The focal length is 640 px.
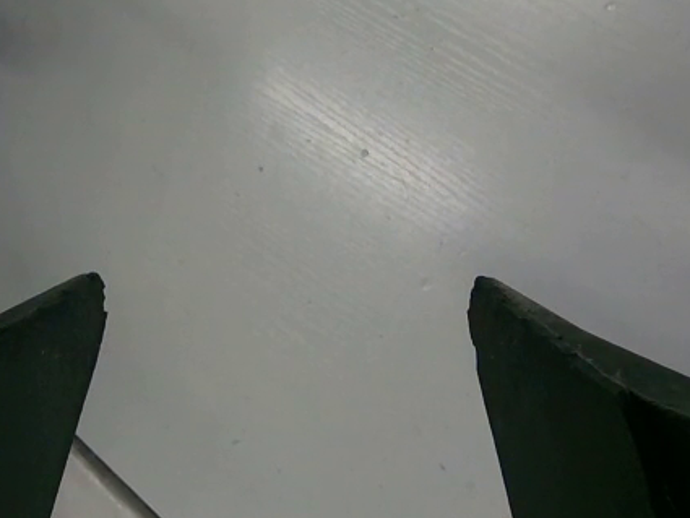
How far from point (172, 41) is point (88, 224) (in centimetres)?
14.6

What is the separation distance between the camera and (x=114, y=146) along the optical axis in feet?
1.282

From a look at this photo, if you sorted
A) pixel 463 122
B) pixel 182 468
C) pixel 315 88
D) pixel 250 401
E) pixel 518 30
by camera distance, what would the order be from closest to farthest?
1. pixel 518 30
2. pixel 463 122
3. pixel 315 88
4. pixel 250 401
5. pixel 182 468

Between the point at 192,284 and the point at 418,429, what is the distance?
158 millimetres

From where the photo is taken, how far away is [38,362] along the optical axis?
11.3 centimetres

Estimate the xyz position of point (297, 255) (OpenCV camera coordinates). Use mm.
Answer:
(-26, -2, 349)

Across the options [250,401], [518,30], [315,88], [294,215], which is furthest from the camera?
[250,401]

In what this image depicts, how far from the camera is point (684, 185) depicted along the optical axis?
25.4 centimetres

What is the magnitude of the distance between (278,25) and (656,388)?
276 mm

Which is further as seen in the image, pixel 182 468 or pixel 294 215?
pixel 182 468

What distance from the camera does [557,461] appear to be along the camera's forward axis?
0.331ft

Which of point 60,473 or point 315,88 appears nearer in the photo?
point 60,473

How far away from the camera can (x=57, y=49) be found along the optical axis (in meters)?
0.391

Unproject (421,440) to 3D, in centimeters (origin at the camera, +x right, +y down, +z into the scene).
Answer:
(4.0, 9.5, 34.5)

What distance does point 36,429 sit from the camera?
4.43 inches

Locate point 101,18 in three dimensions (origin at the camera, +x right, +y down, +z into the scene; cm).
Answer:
(-14.8, -14.5, 36.7)

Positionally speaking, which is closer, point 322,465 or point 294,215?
point 294,215

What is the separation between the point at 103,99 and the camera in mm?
384

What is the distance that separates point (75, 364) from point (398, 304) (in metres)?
0.214

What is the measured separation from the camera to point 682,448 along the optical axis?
68mm

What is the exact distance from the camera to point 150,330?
1.379 feet

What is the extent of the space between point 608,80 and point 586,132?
22mm

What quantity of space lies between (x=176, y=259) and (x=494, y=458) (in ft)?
0.703
